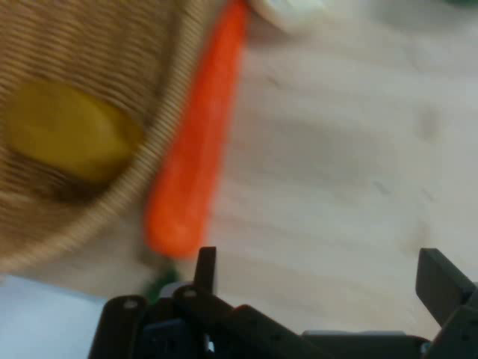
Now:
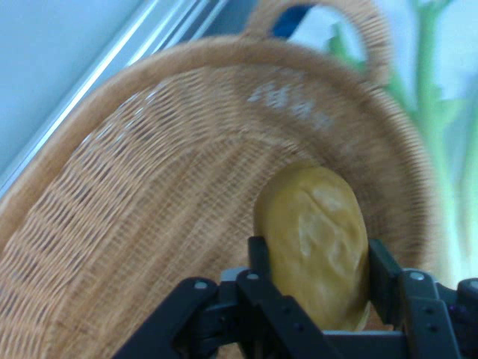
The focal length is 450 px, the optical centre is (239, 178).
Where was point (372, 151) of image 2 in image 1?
out of view
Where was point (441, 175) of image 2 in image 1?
out of view
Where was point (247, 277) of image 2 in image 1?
on the gripper
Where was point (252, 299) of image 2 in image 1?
on the gripper
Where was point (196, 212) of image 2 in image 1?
out of view
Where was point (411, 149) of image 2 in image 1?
out of view
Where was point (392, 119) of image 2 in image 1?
out of view
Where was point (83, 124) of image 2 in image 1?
out of view
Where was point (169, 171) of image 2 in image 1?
out of view
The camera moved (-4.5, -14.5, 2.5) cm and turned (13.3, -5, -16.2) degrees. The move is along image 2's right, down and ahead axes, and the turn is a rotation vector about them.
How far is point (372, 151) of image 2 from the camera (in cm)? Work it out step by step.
Match in image 1: out of view, so can't triangulate
Depth by eye ≈ 32.9 cm
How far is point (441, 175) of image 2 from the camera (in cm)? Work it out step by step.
Match in image 1: out of view, so can't triangulate
Depth by eye ≈ 33.1 cm
